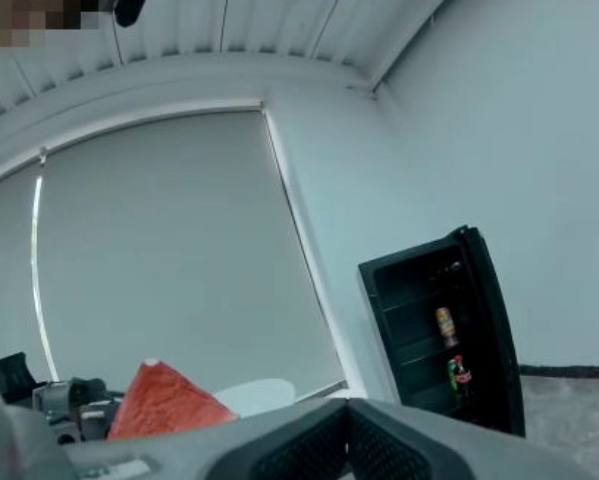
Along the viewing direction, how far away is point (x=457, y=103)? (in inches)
~45.6 in

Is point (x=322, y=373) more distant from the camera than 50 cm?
yes

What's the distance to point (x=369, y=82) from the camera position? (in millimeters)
~1765 mm

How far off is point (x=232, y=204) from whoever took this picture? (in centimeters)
~134.9 cm

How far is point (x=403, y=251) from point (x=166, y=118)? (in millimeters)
~1738 mm

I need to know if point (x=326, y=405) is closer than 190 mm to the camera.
yes

